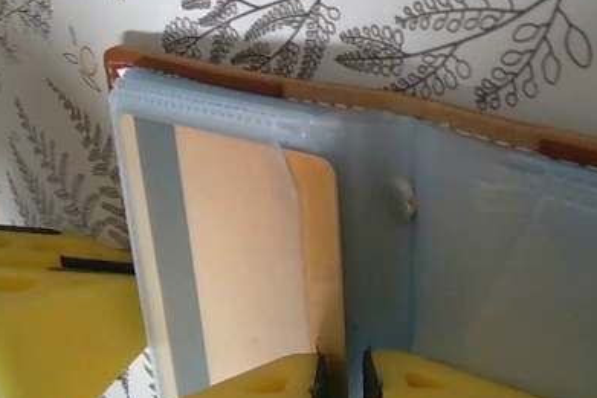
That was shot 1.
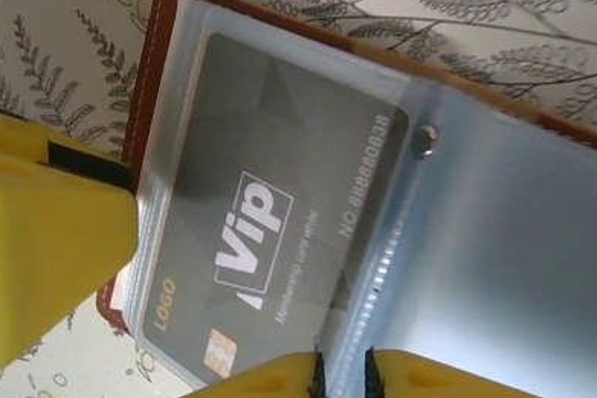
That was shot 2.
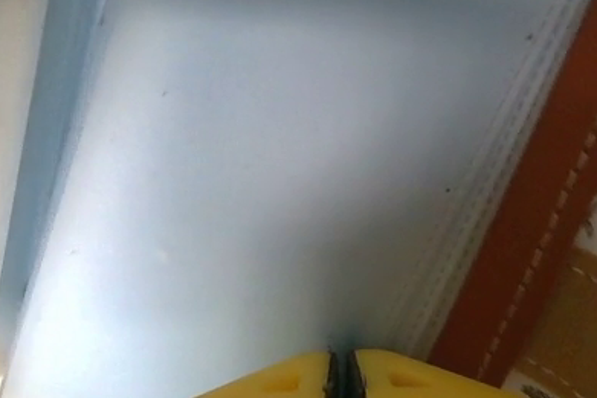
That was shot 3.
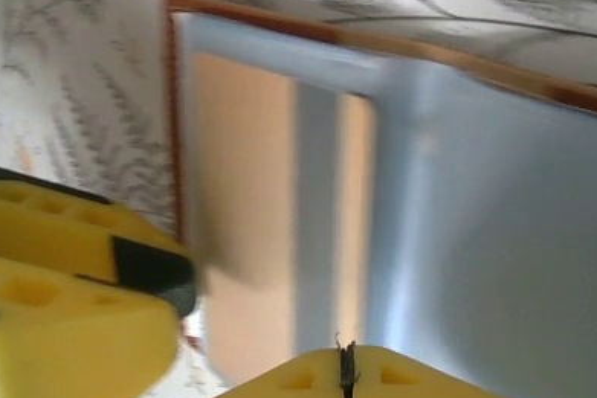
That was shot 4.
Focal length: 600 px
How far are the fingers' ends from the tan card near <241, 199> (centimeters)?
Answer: 5.3
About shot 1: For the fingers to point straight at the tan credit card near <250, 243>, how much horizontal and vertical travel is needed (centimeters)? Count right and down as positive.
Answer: (-1.6, -1.5)
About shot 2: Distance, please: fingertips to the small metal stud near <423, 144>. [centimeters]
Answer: 5.0
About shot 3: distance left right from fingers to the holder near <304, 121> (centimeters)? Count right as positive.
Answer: -0.6
